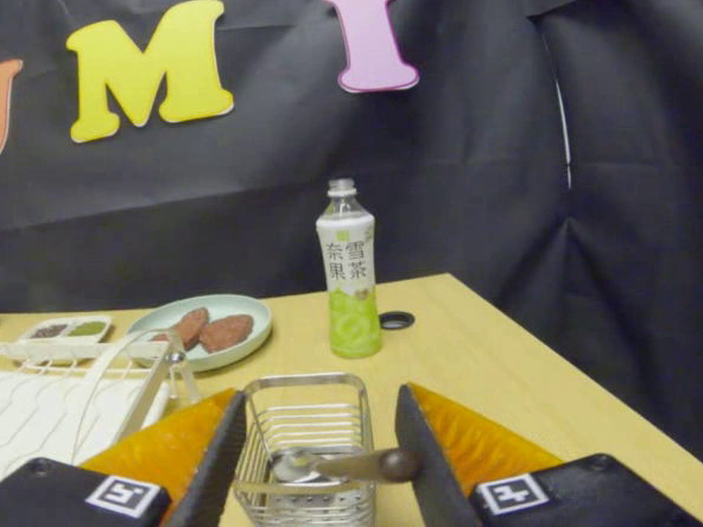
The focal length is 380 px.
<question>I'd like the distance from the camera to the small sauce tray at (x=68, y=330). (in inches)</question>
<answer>The depth of the small sauce tray at (x=68, y=330) is 18.3 inches.</answer>
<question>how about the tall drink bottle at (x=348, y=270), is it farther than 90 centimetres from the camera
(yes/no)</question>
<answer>no</answer>
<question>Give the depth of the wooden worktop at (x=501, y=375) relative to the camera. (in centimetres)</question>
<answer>The depth of the wooden worktop at (x=501, y=375) is 33.2 centimetres.</answer>
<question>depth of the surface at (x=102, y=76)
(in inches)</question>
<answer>The surface at (x=102, y=76) appears at a camera distance of 21.5 inches.</answer>
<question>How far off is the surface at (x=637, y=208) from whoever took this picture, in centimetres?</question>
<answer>The distance between the lens and the surface at (x=637, y=208) is 55.5 centimetres.</answer>
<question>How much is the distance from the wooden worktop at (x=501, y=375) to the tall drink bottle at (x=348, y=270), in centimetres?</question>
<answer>Measured in 3D, the distance from the wooden worktop at (x=501, y=375) to the tall drink bottle at (x=348, y=270) is 19.3 centimetres.</answer>
